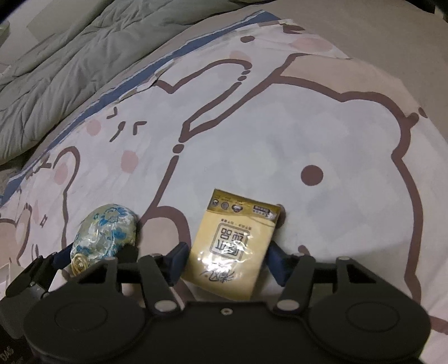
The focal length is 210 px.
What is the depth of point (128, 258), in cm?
17.6
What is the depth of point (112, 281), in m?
0.064
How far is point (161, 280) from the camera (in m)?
0.071
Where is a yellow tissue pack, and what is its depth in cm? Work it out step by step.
Pixel: (235, 231)
Edge pixels: (214, 293), (246, 198)
Apparent size = √((246 - 214)² + (293 - 198)²) = 100 px
True size ≈ 6.5 cm
Distance = focal length × true size / apparent size = 210 × 6.5 / 100 = 13.7 cm
